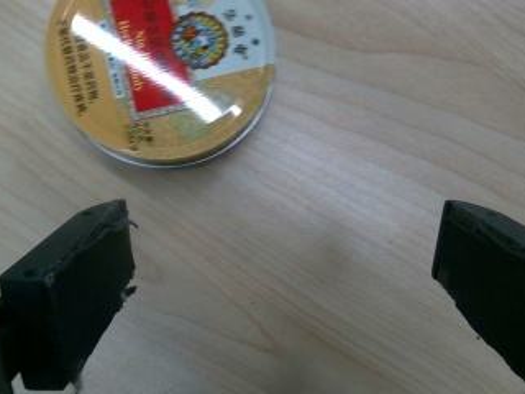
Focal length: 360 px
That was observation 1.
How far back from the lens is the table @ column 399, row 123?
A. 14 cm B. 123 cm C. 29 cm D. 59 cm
A
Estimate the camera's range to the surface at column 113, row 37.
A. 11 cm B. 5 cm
A
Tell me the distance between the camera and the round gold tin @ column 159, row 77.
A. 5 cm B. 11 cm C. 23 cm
B
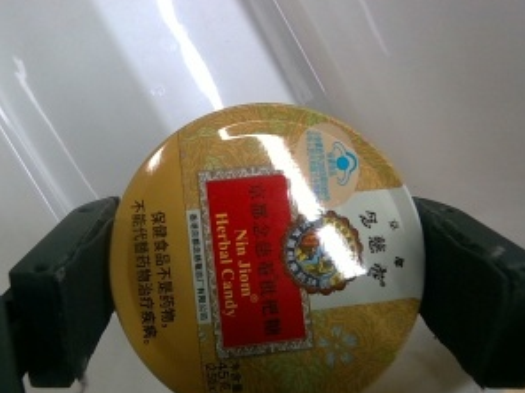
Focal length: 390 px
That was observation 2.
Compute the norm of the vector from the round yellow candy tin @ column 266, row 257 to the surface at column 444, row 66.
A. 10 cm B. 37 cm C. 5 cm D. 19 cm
D
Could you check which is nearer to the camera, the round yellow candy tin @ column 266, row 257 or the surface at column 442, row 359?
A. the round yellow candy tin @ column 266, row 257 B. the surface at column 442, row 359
A
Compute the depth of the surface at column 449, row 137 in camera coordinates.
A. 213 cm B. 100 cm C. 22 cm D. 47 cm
C
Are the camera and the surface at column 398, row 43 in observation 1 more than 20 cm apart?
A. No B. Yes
A
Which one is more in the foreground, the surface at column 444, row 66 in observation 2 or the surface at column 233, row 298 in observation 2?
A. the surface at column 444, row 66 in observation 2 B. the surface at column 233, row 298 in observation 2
B
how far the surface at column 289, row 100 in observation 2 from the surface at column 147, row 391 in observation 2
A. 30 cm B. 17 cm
B
